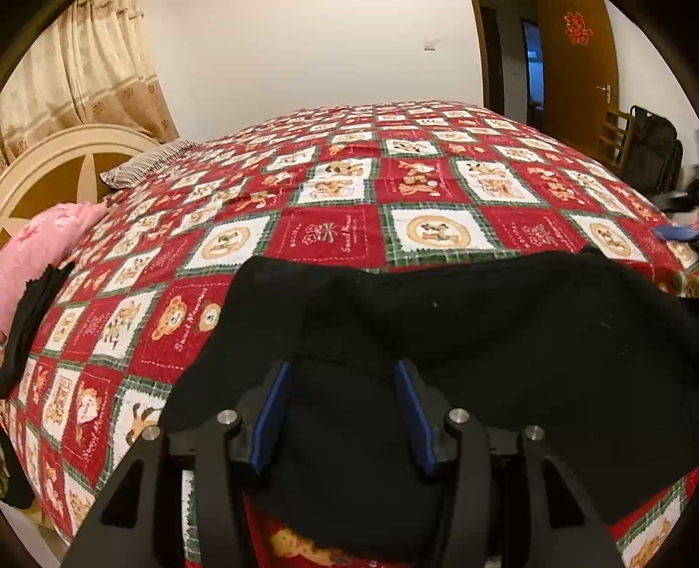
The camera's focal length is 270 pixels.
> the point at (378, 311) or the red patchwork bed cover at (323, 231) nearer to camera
The point at (378, 311)
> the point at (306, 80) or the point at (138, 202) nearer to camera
The point at (138, 202)
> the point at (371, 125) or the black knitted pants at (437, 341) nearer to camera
The black knitted pants at (437, 341)
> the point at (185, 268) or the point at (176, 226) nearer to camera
The point at (185, 268)
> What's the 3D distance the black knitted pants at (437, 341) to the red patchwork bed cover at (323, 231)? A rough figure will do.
0.14 metres
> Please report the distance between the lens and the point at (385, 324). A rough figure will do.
0.12 metres
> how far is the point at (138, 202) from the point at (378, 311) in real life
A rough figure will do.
0.74 metres
